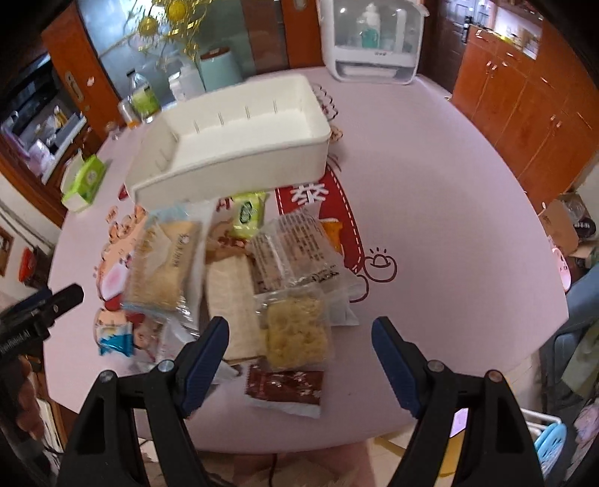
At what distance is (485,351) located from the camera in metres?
0.20

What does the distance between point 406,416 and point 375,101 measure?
596mm

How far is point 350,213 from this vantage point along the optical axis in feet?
0.98

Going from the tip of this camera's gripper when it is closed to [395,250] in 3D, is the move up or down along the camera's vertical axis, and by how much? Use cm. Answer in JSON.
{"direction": "up", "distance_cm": 4.5}

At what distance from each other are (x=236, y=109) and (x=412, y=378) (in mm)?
508

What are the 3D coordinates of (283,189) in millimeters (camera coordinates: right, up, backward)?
(-24, 100, -325)

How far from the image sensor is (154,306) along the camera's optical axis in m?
0.21

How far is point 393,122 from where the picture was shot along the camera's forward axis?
38.7 centimetres

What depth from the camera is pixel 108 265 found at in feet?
0.99

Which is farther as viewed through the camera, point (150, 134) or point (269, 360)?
point (150, 134)

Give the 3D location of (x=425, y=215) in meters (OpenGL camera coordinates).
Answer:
(0.180, 0.061, -0.291)

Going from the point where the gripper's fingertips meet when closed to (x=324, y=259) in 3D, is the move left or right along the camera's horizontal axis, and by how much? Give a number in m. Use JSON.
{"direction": "right", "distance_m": 0.022}

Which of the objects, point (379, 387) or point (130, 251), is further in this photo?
point (130, 251)

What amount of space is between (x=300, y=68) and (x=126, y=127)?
0.64 meters

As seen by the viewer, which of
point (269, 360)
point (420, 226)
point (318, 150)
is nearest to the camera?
point (269, 360)

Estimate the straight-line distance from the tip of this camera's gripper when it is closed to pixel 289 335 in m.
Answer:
0.08

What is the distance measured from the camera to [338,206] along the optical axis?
306 mm

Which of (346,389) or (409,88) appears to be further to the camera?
(409,88)

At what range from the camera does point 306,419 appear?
0.661 ft

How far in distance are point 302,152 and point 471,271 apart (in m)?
0.28

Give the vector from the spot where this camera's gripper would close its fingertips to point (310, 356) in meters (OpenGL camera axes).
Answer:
(0.008, -0.056, -0.070)

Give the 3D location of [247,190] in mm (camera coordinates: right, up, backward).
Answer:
(-76, 97, -313)

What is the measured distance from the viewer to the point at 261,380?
8.12 inches

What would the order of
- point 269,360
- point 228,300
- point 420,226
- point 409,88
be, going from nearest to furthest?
point 269,360
point 228,300
point 420,226
point 409,88

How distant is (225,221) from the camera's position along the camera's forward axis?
310 mm

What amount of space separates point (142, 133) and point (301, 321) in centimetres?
69.4

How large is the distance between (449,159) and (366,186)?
20.4 cm
